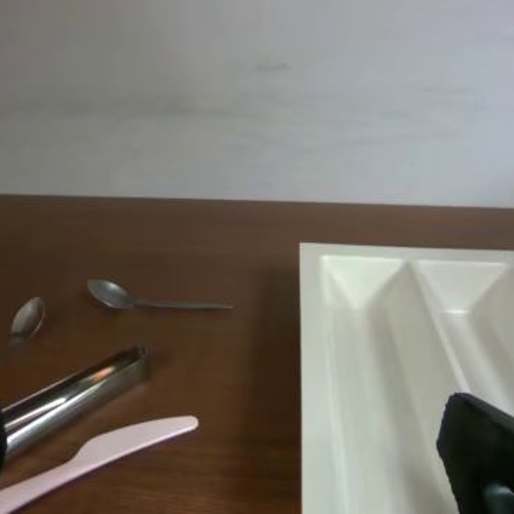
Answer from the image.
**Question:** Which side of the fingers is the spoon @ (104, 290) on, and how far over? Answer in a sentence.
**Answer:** The side offset from the fingertips to the spoon @ (104, 290) works out to 11.0 cm to the left.

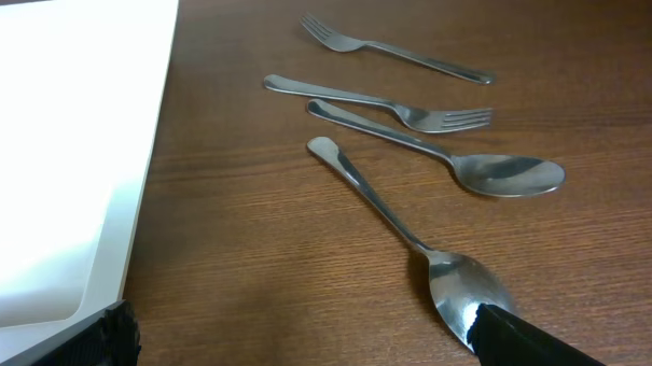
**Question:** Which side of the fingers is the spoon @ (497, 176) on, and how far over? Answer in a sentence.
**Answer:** The side offset from the fingertips to the spoon @ (497, 176) works out to 12.9 cm to the right.

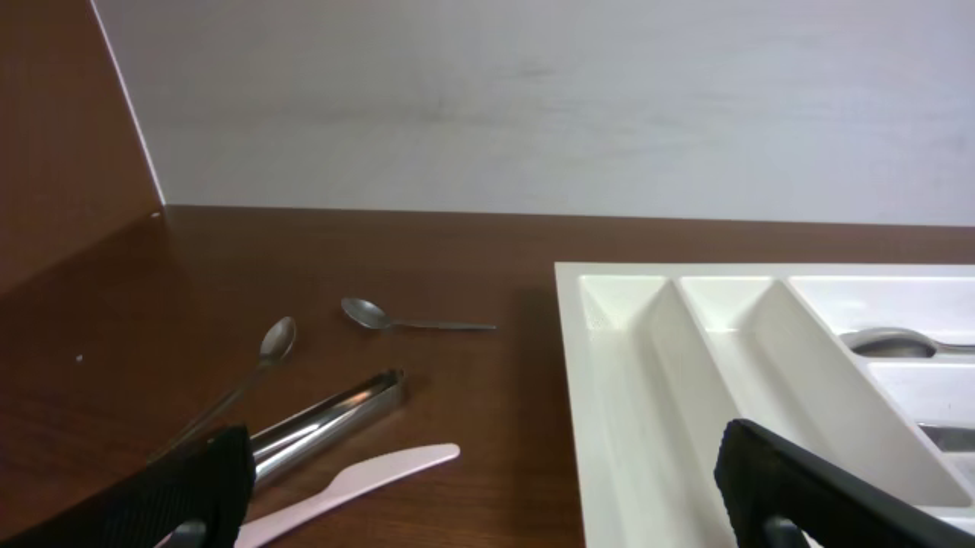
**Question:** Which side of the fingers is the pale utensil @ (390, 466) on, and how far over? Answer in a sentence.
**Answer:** The side offset from the fingertips to the pale utensil @ (390, 466) works out to 5.8 cm to the left.

